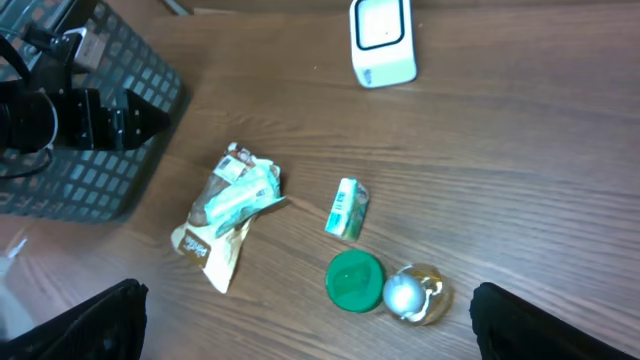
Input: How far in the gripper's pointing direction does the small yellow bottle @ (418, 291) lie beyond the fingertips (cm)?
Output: Still 12 cm.
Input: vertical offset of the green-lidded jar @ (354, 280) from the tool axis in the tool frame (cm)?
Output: The gripper's vertical error to the green-lidded jar @ (354, 280), expressed in its own frame, is 17 cm down.
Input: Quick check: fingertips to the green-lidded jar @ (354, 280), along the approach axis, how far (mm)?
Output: It's 197 mm.
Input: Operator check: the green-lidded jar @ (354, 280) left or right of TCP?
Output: For the green-lidded jar @ (354, 280), it's right.
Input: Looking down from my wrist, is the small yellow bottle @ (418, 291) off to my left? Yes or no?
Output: No
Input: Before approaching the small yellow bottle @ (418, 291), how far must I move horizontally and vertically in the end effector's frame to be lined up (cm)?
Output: Move 8 cm to the right and 11 cm down.
